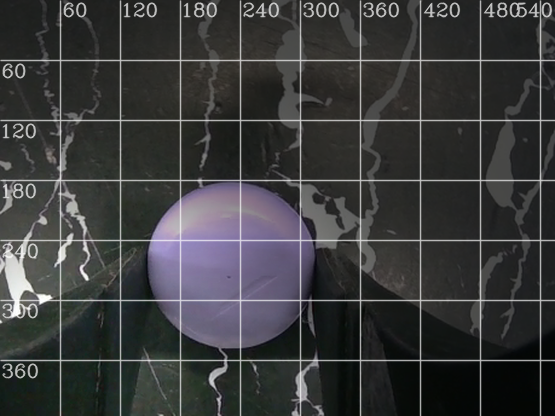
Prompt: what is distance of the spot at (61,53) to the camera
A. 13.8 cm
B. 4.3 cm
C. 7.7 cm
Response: A.

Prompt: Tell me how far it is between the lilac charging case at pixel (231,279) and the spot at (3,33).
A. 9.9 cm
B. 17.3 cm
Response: A.

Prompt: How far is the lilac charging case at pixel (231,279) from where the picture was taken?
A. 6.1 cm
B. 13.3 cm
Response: B.

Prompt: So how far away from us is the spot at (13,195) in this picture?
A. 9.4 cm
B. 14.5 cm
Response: B.

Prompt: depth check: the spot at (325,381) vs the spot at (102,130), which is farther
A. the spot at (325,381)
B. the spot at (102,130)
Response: B.

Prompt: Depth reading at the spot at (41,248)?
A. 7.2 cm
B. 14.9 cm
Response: B.

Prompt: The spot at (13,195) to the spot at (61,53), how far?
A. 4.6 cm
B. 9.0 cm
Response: A.

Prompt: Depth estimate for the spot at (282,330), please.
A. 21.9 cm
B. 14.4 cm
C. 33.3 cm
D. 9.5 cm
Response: B.

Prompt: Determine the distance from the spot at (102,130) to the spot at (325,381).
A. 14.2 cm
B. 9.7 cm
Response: B.

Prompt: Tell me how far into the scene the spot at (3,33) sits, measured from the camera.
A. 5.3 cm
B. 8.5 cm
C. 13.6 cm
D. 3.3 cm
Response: C.

